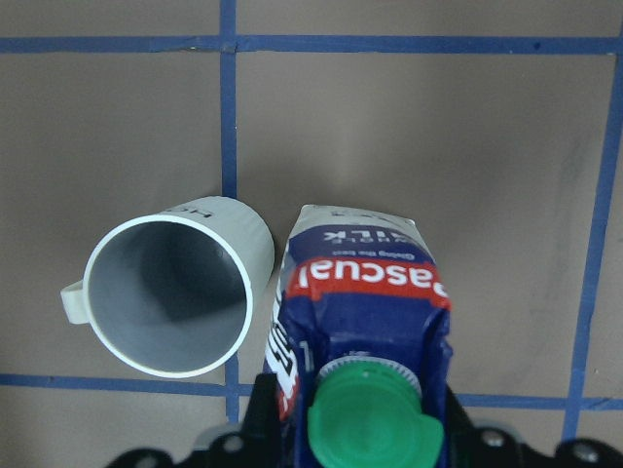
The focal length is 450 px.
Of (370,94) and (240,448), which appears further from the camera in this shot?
(370,94)

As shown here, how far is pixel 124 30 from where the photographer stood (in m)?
0.283

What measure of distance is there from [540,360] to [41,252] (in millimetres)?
356

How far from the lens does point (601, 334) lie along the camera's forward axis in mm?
306

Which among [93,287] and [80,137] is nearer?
[93,287]

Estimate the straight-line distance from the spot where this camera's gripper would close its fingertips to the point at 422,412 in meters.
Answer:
0.031

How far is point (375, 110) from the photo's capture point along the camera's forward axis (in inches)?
11.17

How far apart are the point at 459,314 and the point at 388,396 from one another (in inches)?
7.88

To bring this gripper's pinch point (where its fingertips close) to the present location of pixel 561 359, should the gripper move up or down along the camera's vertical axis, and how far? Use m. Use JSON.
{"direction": "down", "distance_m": 0.028}

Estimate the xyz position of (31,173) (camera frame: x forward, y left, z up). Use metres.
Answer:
(0.306, 0.191, 0.041)

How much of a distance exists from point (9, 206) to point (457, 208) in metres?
0.304

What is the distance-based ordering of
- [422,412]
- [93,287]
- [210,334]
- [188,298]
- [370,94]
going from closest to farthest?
[422,412]
[93,287]
[210,334]
[370,94]
[188,298]

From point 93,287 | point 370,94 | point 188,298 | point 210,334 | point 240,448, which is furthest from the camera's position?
point 188,298

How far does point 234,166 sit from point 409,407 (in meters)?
0.210

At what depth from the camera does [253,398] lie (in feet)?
0.452

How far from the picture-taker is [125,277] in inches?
9.75

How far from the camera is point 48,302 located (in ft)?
1.066

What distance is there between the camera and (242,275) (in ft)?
0.696

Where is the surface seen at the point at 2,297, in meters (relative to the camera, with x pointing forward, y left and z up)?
(0.326, 0.225, -0.046)

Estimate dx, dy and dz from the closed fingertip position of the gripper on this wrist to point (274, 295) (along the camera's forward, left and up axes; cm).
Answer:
(15.5, 3.9, 1.5)

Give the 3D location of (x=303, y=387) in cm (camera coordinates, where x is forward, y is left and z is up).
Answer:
(13.0, 0.3, -4.4)

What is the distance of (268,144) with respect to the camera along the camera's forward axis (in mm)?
292

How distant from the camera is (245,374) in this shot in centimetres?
32.9

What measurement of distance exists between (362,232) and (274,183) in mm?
118

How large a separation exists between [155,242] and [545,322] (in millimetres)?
263

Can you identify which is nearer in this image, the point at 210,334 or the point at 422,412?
the point at 422,412

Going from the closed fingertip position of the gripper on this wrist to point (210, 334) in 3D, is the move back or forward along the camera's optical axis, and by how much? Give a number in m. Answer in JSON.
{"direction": "forward", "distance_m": 0.099}
